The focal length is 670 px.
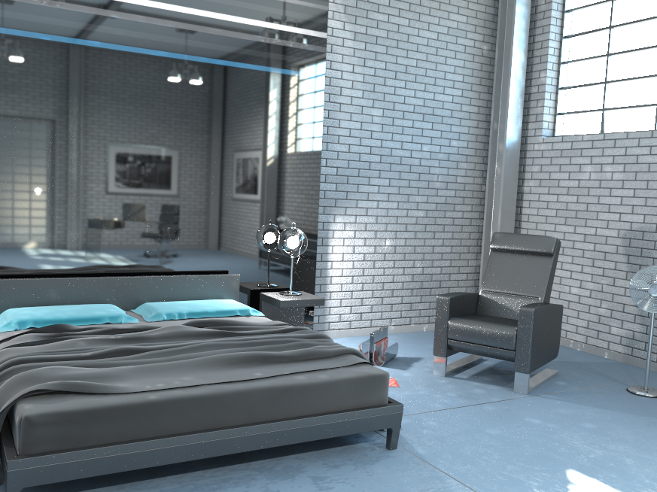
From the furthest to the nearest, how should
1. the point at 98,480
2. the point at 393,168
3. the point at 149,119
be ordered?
the point at 393,168 > the point at 149,119 > the point at 98,480

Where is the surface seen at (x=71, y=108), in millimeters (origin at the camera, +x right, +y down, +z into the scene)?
(-1845, -984, 4791)

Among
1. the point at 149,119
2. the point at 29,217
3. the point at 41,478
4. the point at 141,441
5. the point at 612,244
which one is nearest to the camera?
the point at 41,478

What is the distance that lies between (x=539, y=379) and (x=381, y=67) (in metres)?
3.13

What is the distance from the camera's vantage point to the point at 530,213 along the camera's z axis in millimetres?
6780

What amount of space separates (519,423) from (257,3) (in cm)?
376

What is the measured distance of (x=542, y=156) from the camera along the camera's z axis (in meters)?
6.65

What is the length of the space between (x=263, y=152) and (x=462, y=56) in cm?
246

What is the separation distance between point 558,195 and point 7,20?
492cm

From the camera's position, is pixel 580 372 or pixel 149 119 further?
pixel 580 372

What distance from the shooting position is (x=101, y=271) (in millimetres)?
4999

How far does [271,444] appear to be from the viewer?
3.18 meters

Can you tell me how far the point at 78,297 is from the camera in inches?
189

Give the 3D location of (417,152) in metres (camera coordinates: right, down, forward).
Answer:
(0.87, -0.91, 6.53)

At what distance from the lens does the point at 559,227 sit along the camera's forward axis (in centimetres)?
646

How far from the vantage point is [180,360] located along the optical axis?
11.1ft

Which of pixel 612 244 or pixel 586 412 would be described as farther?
pixel 612 244

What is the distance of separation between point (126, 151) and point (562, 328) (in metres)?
4.29

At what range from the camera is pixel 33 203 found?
4726 millimetres

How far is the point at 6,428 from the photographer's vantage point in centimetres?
293

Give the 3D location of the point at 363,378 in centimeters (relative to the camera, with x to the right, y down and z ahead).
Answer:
(18, 69, 347)

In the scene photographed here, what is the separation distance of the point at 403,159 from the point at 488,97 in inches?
49.5

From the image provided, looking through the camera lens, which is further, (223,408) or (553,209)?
(553,209)
